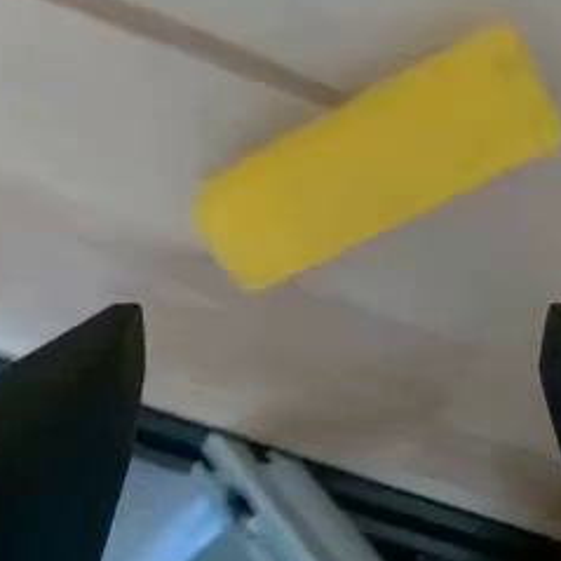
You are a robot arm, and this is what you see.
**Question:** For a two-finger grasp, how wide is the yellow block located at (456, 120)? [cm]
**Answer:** Just about 2.8 cm.

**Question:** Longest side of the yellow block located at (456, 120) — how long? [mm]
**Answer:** Best guess, 76 mm.

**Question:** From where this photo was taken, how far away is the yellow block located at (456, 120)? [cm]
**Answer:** 15.5 cm from the camera.

